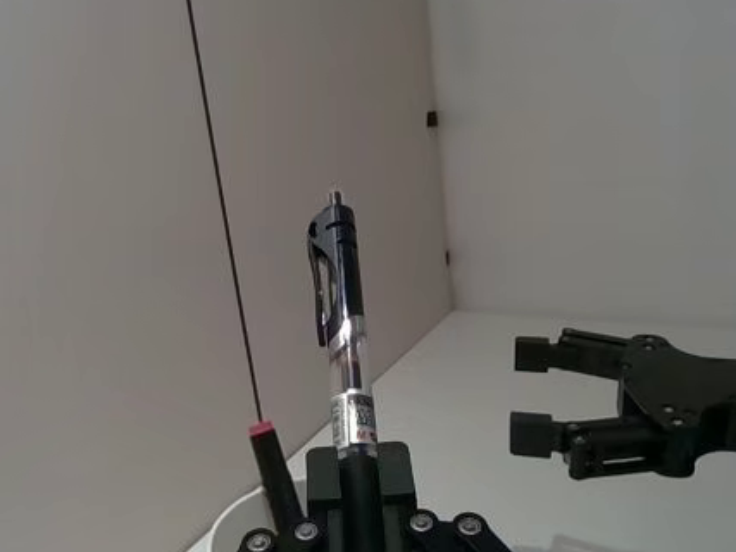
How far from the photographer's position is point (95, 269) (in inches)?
16.43

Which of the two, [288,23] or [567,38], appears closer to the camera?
[288,23]

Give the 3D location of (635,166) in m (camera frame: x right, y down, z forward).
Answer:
(0.284, -0.117, 0.731)

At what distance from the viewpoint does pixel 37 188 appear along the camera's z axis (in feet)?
1.237

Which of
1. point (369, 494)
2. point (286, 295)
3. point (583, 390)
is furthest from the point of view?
point (583, 390)

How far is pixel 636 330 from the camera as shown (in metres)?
0.780

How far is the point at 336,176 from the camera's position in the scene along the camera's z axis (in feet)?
2.142

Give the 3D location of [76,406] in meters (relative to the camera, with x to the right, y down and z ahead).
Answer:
(-0.178, 0.080, 0.410)

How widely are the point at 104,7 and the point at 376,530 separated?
382 mm

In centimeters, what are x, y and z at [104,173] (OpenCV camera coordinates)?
(-16.7, -6.5, 41.8)

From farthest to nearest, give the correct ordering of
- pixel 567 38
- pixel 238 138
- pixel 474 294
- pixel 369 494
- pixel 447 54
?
pixel 474 294 → pixel 447 54 → pixel 567 38 → pixel 238 138 → pixel 369 494

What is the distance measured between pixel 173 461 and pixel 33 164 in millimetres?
231

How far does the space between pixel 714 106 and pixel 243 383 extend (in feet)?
1.728

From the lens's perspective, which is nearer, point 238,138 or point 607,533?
point 607,533

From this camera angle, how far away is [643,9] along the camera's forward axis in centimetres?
67.7

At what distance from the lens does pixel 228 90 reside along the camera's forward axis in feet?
1.698

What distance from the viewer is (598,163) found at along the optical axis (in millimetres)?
749

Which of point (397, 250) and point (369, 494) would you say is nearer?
point (369, 494)

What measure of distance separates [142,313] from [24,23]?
19.4cm

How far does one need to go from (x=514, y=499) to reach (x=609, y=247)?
363 mm

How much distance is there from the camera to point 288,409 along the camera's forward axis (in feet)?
1.999

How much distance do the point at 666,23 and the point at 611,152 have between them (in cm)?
13.9

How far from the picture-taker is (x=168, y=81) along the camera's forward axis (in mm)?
462
